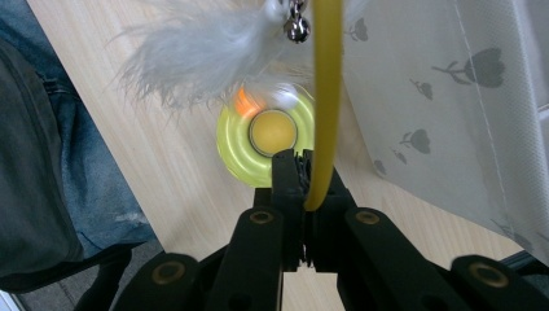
Query: Estimate depth: point (387, 134). Give it in mm.
Result: ~251mm
Query: Of point (149, 13) and point (87, 262), is the latter farther from the camera? Write 1 for yes and 0 for no.
Result: 1
Query: Between point (149, 13) and point (369, 75), what's the distance in mm?
Result: ~225mm
Query: What's the depth to point (523, 51) in mm?
Result: ~114mm
Query: dist point (18, 276) to point (387, 134) in mm?
Result: ~583mm
